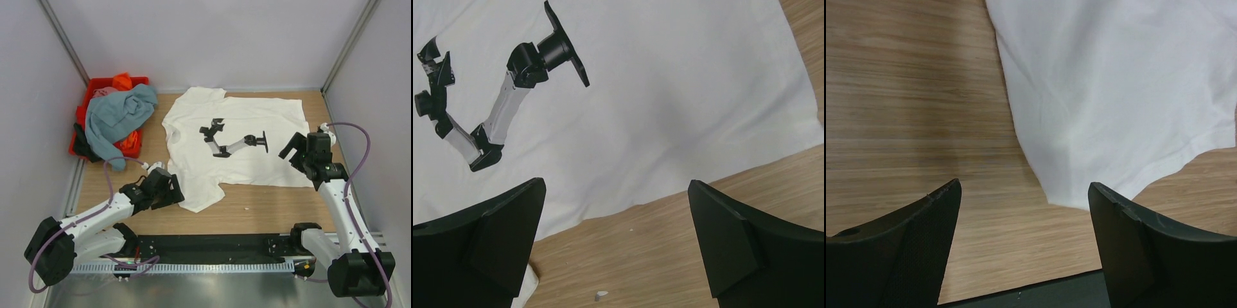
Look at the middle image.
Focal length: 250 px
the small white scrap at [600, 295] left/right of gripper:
Left
